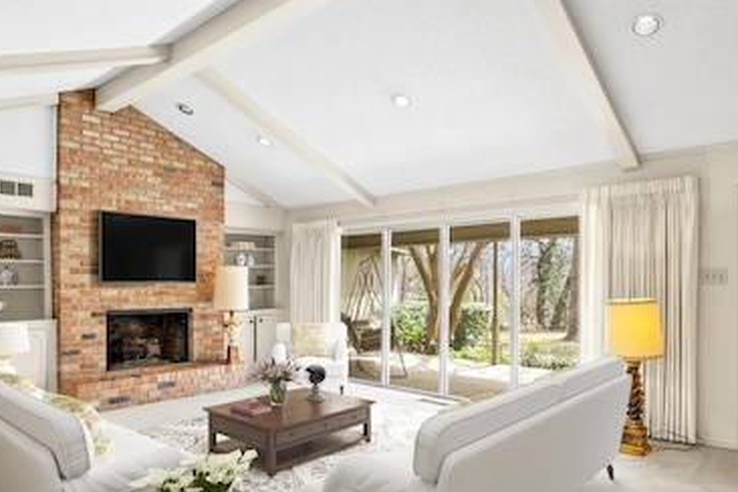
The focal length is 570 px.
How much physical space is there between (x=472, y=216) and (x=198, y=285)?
337cm

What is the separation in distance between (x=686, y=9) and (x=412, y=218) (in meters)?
3.74

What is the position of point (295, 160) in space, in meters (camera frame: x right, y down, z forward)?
(-0.85, -0.96, 6.65)

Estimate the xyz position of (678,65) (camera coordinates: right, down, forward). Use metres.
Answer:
(2.04, -1.18, 3.94)

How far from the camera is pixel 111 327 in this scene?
20.8ft

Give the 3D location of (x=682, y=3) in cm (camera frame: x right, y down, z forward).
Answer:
(178, -137, 341)

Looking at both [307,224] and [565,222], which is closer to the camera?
[565,222]

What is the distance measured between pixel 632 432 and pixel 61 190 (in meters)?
5.76

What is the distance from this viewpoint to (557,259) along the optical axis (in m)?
5.88

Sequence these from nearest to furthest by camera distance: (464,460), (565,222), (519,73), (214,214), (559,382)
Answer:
(464,460)
(559,382)
(519,73)
(565,222)
(214,214)

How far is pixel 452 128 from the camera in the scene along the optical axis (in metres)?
5.25

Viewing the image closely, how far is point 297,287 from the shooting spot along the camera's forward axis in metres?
7.84

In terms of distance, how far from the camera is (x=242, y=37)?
162 inches

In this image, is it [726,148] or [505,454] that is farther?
[726,148]

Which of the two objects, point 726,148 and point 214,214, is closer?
point 726,148

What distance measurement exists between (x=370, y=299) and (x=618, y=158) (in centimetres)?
355

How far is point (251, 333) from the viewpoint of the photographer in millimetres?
7721

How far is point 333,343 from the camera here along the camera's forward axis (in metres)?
6.63

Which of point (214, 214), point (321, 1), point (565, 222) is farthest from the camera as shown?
point (214, 214)

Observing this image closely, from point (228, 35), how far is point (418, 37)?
133 cm

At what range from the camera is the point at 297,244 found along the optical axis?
7901 mm

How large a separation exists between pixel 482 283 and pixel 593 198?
1.60 m

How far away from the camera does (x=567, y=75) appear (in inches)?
168
